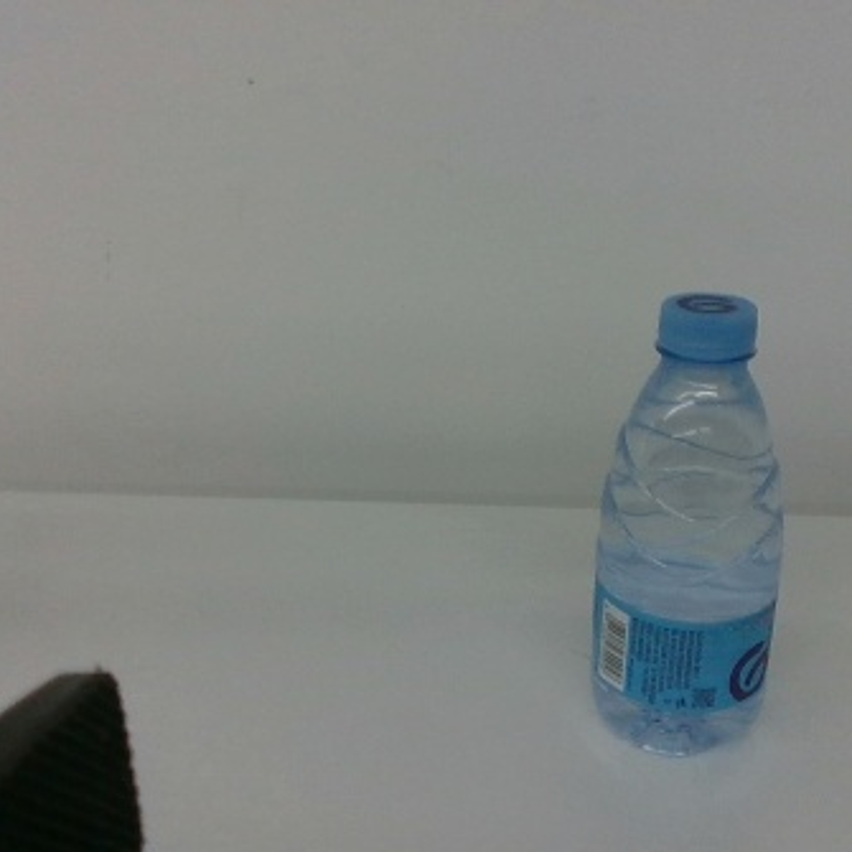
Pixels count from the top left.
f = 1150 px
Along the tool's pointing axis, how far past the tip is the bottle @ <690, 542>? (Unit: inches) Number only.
9.4
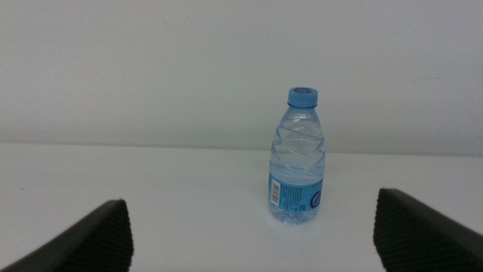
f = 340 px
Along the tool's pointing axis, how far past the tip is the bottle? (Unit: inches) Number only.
9.4
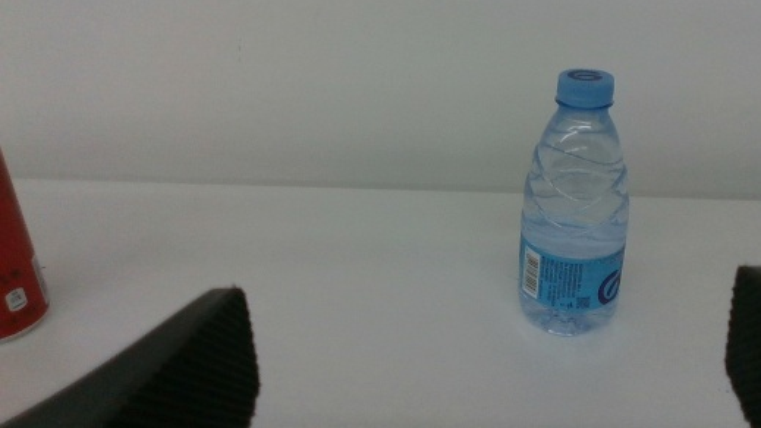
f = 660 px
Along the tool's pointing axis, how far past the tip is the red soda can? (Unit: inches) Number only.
10.1
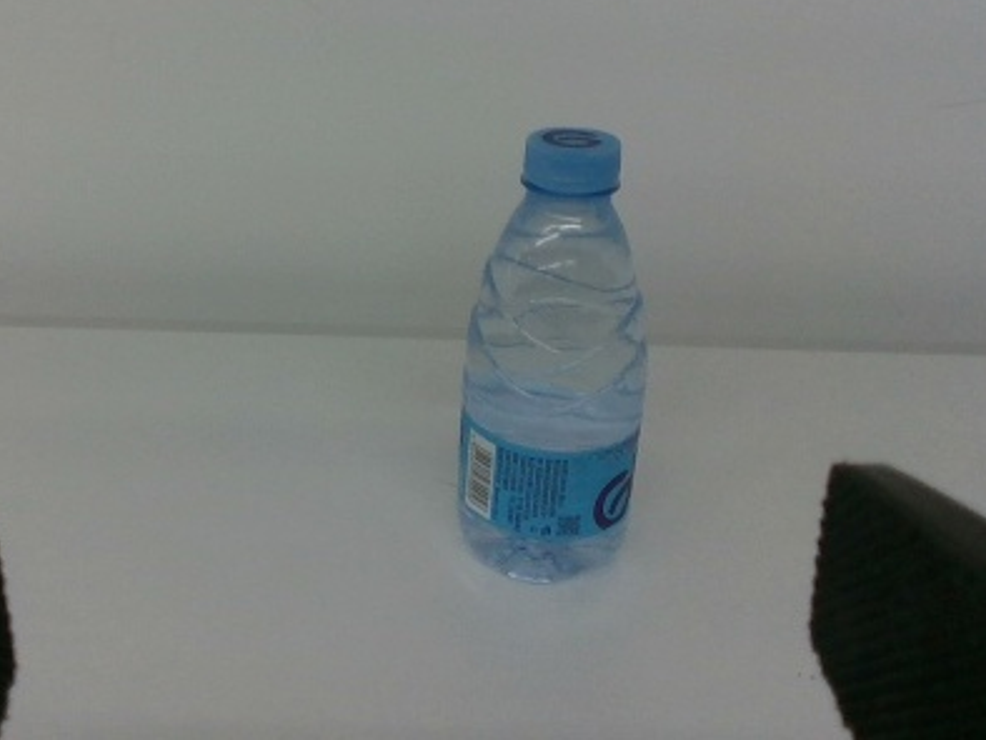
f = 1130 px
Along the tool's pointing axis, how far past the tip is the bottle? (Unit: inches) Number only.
9.4
